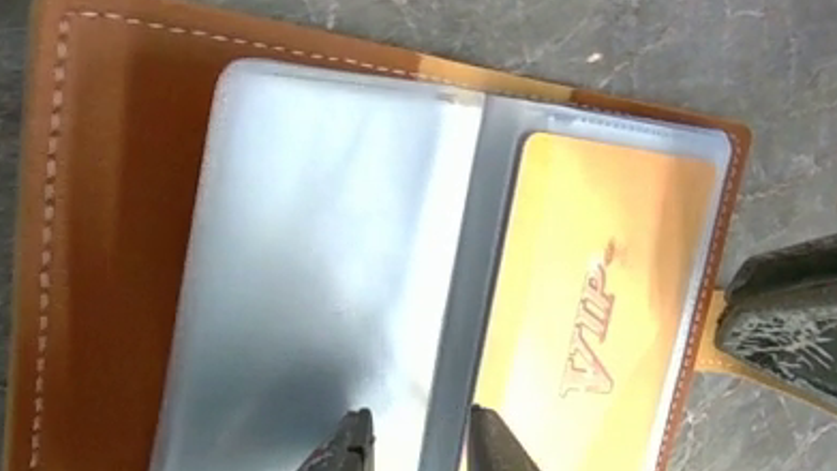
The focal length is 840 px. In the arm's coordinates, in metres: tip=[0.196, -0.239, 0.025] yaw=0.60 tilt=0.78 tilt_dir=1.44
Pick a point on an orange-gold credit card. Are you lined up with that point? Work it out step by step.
Orange-gold credit card: at (602, 257)
Going straight down, the gripper lands at: (401, 424)
Error right in the image ~ 0.044 m
Error up in the image ~ 0.026 m
Image right, in the arm's axes = (cos(yaw), sin(yaw)) = (cos(0.60), sin(0.60)) = (0.825, 0.565)
Image up, in the arm's axes = (-sin(yaw), cos(yaw)) = (-0.565, 0.825)
Move = error right * image right + error up * image up = 0.044 * (0.825, 0.565) + 0.026 * (-0.565, 0.825) = (0.022, 0.046) m
Target = tip + move = (0.196, -0.239) + (0.022, 0.046) = (0.218, -0.193) m
Distance to move = sqrt(0.022**2 + 0.046**2) = 0.051 m
Lined up (within 0.02 m)? 0.051 >= 0.02, so no
